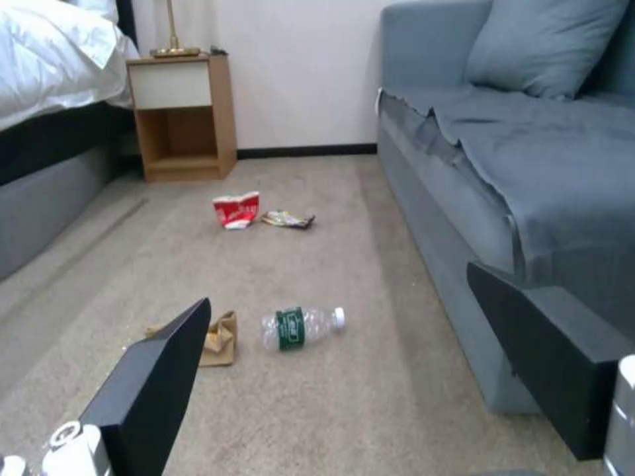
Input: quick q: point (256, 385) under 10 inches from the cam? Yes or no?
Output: no
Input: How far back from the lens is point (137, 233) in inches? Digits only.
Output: 44.4
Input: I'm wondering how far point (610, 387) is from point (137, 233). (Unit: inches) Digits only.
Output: 49.7
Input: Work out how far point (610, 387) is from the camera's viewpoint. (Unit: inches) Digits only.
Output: 2.9
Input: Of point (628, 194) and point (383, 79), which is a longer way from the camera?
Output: point (383, 79)
